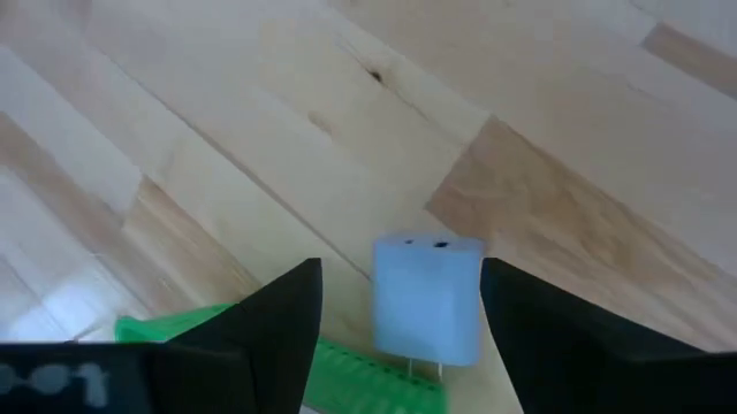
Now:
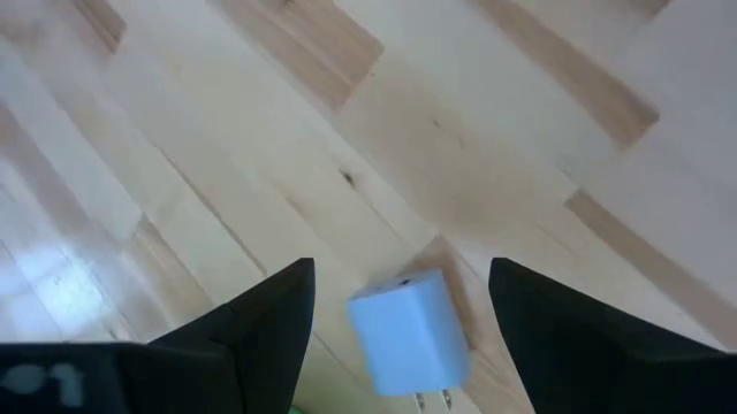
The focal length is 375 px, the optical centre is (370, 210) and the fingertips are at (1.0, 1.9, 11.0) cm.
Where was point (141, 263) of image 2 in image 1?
[148, 234]
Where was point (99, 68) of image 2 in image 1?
[81, 23]
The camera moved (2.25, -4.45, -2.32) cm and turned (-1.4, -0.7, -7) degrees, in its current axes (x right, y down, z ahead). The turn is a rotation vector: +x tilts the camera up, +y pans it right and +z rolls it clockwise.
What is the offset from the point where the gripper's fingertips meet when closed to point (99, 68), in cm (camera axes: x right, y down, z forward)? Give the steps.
In image 1: (81, 23)
Lens distortion: small
Without the rotation = (81, 23) rotated by (1.4, 0.7, 7) degrees = (110, -21)
Shift in y = -21 - 68 = -89 px
Pixels from centre = -21 - 210 = -231 px
Depth = (focal length * move down - pixels from centre * move ahead) / shift = (375 * (-4.45) - (-231) * (-2.32)) / (-89) = (-1668.75 - 535.92) / (-89) = -2204.67 / (-89) = 24.8 cm
Right of the camera ~ -18.2 cm
Down from the camera ~ -9.6 cm
From the fingertips = (right, down, depth) - fingertips = (-18.2, -9.6, 24.8) - (1.0, 1.9, 11.0) = (-19.2, -11.5, 13.8) cm
Between the fingers? no
